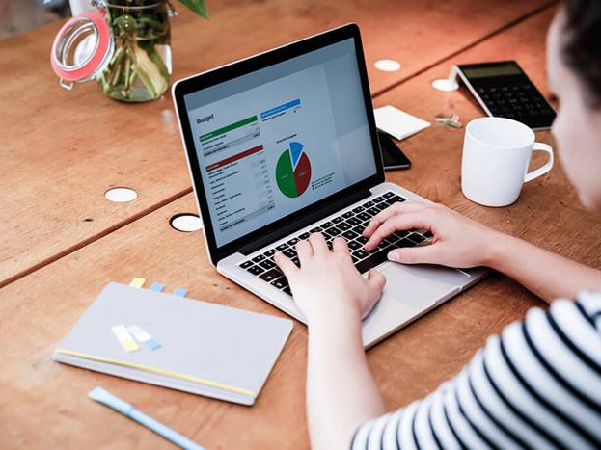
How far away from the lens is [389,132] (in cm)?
149

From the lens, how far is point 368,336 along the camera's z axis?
962 millimetres

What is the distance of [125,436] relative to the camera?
83 cm

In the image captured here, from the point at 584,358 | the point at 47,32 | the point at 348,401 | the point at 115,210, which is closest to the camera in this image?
the point at 584,358

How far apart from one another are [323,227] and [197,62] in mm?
733

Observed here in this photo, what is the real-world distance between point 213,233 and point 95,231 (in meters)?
0.22

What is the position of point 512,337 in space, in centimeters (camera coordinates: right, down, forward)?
(19, 10, 68)

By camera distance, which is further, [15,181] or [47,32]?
[47,32]

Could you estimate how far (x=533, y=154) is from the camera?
4.77 ft

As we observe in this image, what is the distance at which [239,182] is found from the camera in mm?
1084

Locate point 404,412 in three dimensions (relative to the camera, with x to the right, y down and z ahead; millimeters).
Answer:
(106, 192, 765)

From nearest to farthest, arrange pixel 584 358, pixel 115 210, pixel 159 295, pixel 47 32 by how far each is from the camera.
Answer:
pixel 584 358
pixel 159 295
pixel 115 210
pixel 47 32

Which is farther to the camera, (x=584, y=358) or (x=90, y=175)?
(x=90, y=175)

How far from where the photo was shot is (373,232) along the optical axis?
44.9 inches

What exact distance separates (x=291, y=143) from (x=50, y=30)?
970 millimetres

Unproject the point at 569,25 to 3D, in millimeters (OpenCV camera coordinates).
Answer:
(245, -182, 680)

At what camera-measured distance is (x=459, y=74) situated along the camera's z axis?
1681 mm

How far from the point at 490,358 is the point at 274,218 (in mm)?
512

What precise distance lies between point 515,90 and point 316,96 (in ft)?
2.13

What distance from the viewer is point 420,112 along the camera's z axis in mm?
1584

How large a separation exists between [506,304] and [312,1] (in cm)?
126

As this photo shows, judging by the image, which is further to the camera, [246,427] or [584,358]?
[246,427]

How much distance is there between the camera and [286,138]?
113 centimetres
